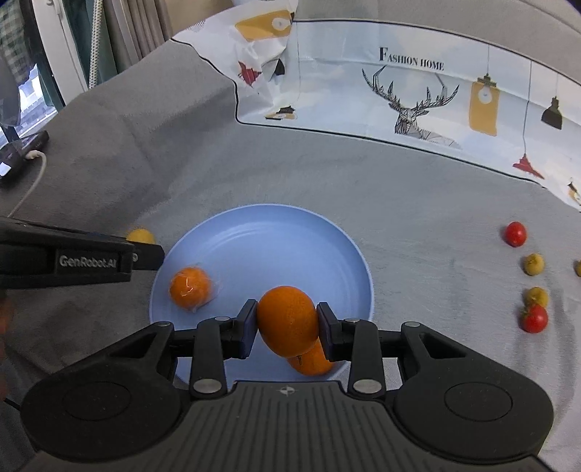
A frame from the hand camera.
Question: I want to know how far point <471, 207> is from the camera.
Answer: 297 mm

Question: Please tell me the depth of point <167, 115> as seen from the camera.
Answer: 296 mm

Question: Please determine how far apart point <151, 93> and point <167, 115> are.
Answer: 43 mm

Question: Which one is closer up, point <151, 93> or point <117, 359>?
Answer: point <117, 359>

